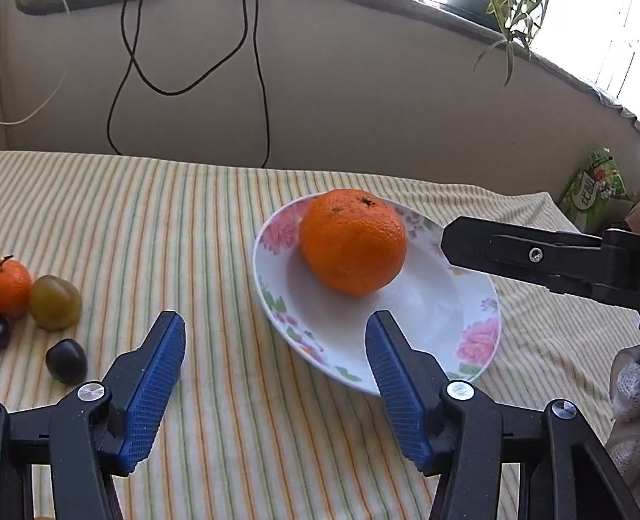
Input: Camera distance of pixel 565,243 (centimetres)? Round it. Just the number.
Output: 10
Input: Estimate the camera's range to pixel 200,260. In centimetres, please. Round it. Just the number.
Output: 25
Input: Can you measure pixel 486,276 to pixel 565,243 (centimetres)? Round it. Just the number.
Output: 17
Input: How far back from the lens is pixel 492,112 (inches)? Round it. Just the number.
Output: 23
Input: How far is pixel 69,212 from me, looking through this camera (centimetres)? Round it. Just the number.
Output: 24
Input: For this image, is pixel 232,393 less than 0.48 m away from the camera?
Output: Yes
